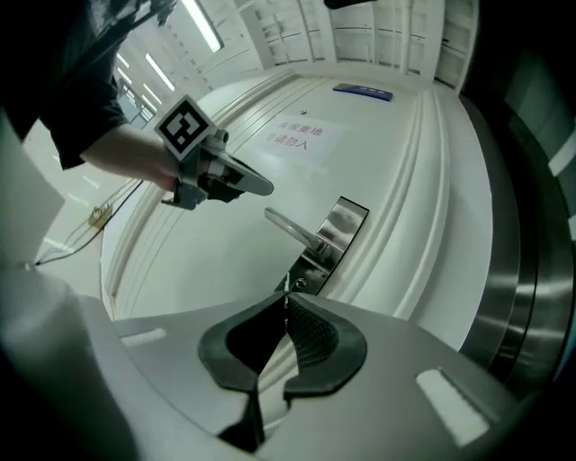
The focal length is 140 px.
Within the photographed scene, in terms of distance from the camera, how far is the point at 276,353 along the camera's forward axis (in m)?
0.198

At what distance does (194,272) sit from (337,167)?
1.547ft

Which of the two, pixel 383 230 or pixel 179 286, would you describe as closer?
pixel 383 230

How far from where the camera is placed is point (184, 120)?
0.120 m

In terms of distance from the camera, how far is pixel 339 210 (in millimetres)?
277

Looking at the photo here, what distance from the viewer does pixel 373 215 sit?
25.4 cm

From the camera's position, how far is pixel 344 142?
34.6 cm

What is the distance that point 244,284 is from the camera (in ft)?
0.899

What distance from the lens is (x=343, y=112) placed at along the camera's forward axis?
40.2cm

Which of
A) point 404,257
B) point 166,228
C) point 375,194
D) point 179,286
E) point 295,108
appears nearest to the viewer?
point 404,257

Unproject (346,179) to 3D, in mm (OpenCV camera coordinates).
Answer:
(142, -113, 301)

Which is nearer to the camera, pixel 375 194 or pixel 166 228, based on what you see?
pixel 375 194

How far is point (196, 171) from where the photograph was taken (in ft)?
0.506

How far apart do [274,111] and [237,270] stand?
0.688m

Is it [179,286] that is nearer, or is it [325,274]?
[325,274]

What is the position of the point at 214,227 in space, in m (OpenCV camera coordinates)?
(-0.205, 0.001, 0.356)

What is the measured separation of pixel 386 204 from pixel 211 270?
1.378 ft

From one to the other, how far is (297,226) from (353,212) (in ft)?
0.422

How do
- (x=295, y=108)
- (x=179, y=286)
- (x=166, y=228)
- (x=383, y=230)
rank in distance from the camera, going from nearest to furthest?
(x=383, y=230)
(x=179, y=286)
(x=166, y=228)
(x=295, y=108)

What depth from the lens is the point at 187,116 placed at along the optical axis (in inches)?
4.70

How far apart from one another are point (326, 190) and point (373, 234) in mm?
144

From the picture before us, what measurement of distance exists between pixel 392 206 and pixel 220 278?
0.402m

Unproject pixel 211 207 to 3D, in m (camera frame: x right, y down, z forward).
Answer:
(-0.239, -0.060, 0.390)
